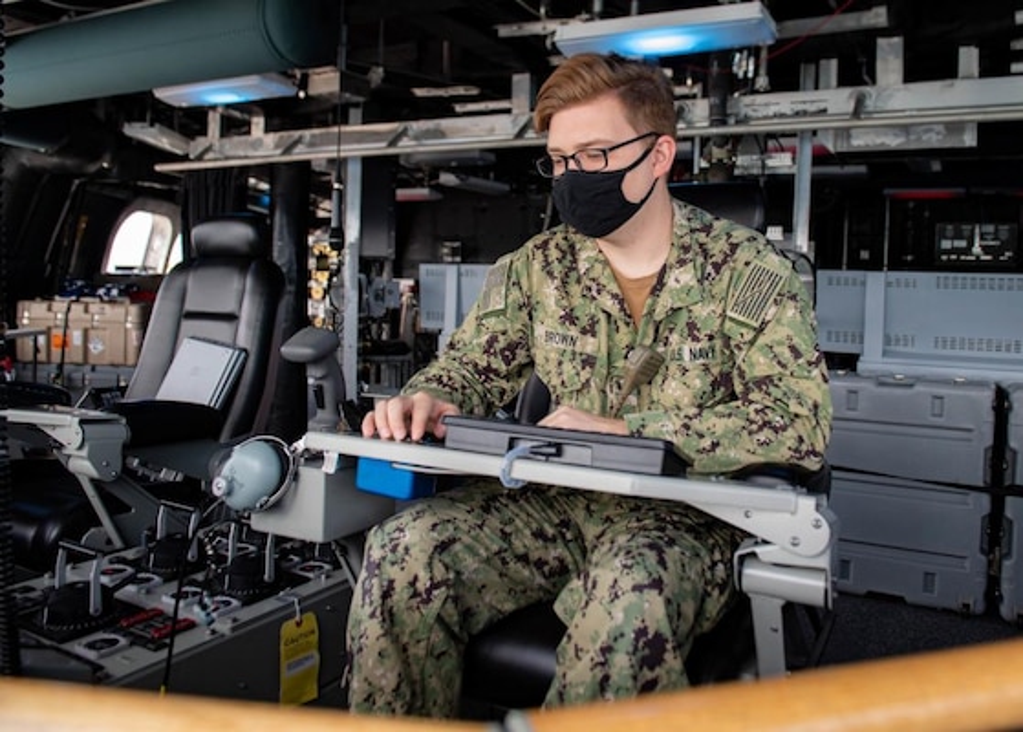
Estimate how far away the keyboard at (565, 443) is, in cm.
123.9
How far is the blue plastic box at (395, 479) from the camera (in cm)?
146.1
